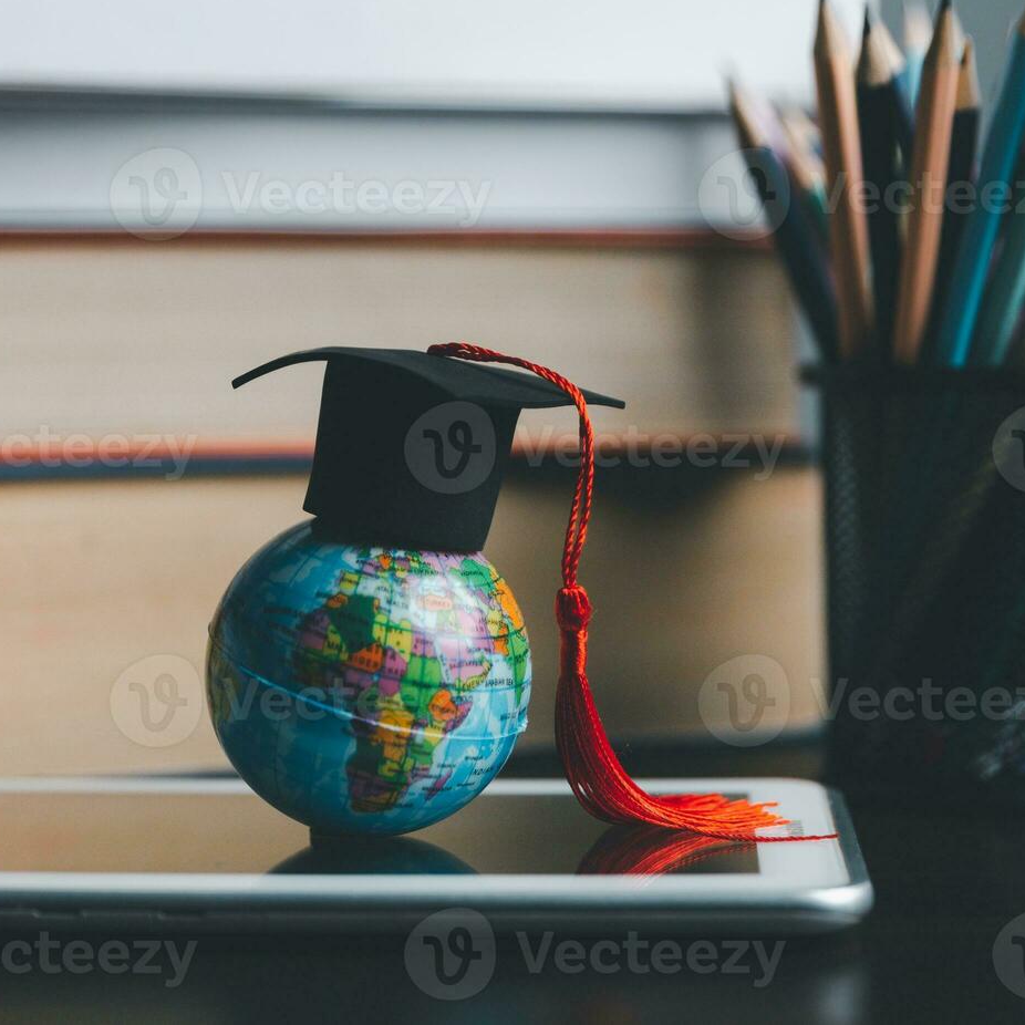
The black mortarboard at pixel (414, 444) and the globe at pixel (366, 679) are 5cm apart.
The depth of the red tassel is 51cm.
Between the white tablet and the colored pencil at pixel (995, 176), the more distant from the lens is the colored pencil.
